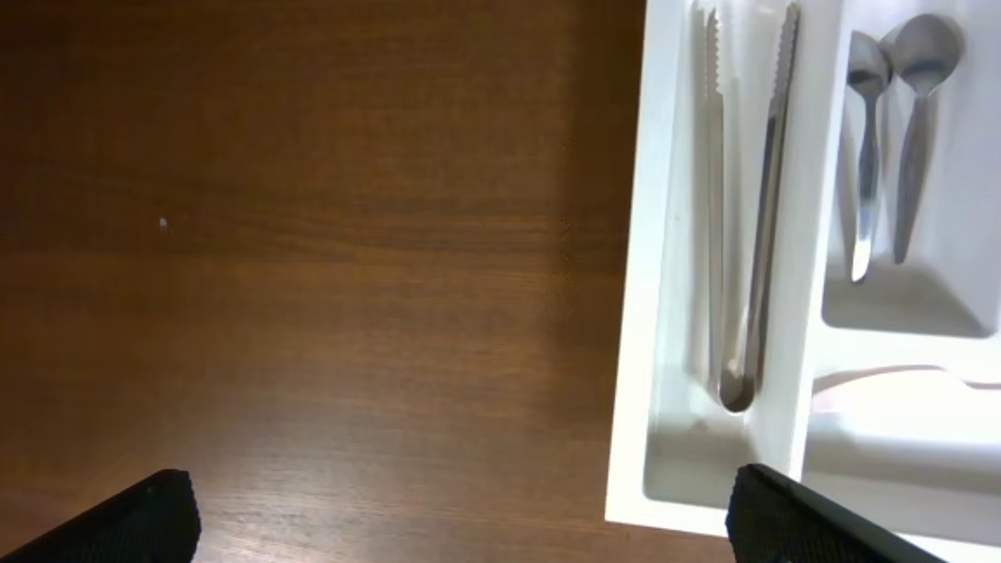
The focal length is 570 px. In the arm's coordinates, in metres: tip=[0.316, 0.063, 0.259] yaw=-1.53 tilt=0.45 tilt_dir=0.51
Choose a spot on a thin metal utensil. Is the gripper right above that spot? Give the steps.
Thin metal utensil: pixel (741, 383)
Going straight down, the gripper lands at: (557, 331)
Offset right in the image ~ 0.108 m
Offset up in the image ~ -0.028 m
Image right, in the arm's axes = (cos(yaw), sin(yaw)) = (cos(-1.53), sin(-1.53)) = (0.041, -0.999)
Image up, in the arm's axes = (-sin(yaw), cos(yaw)) = (0.999, 0.041)
Move = offset right * image right + offset up * image up = 0.108 * (0.041, -0.999) + (-0.028) * (0.999, 0.041) = (-0.024, -0.109) m
Target = tip + move = (0.316, 0.063) + (-0.024, -0.109) = (0.292, -0.046) m
Distance to move = sqrt((-0.024)**2 + (-0.109)**2) = 0.112 m
Lined up (within 0.02 m)? 0.112 >= 0.02, so no
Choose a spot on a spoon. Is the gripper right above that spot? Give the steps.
Spoon: pixel (869, 63)
Going straight down, the gripper lands at: (557, 331)
Offset right in the image ~ 0.166 m
Offset up in the image ~ 0.151 m
Image right, in the arm's axes = (cos(yaw), sin(yaw)) = (cos(-1.53), sin(-1.53)) = (0.041, -0.999)
Image up, in the arm's axes = (-sin(yaw), cos(yaw)) = (0.999, 0.041)
Move = offset right * image right + offset up * image up = 0.166 * (0.041, -0.999) + 0.151 * (0.999, 0.041) = (0.158, -0.160) m
Target = tip + move = (0.316, 0.063) + (0.158, -0.160) = (0.474, -0.097) m
Distance to move = sqrt(0.158**2 + (-0.160)**2) = 0.225 m
Lined up (within 0.02 m)? 0.225 >= 0.02, so no
